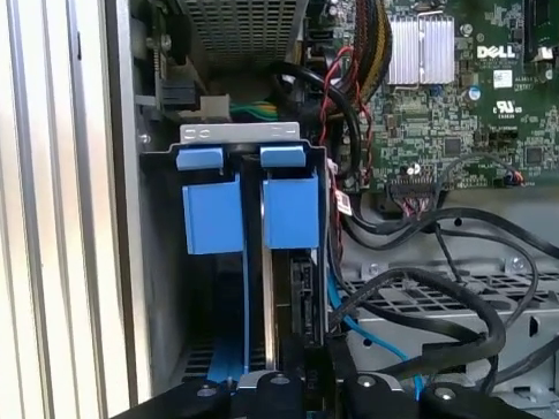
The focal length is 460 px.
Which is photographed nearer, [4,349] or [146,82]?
[146,82]

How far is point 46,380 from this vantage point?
0.323 meters

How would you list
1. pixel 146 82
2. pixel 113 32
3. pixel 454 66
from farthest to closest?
pixel 454 66, pixel 146 82, pixel 113 32

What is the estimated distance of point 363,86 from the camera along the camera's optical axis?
24.7 centimetres

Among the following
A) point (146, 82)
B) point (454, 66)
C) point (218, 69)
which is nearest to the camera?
point (146, 82)

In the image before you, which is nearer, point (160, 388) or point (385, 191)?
point (160, 388)

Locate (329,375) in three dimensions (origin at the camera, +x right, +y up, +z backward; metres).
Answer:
(0.013, -0.045, -0.123)

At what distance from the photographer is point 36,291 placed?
1.049 feet

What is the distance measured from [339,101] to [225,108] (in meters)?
0.062

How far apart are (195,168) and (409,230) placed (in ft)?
0.605

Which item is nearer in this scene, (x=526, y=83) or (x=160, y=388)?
(x=160, y=388)

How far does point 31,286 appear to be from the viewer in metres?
0.319

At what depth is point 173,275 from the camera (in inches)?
8.51

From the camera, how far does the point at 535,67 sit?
312 mm

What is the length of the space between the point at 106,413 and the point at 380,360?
0.711 ft

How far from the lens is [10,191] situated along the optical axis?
315mm

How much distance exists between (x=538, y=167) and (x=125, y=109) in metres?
0.286

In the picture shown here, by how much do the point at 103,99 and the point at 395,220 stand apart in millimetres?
221

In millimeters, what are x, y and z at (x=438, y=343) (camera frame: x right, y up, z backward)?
(82, -70, -236)

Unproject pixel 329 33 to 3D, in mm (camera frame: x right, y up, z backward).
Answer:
(32, 114, -296)

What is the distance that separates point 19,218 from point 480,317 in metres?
0.299

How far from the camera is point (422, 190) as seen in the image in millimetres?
311

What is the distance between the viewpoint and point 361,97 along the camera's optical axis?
0.251 metres
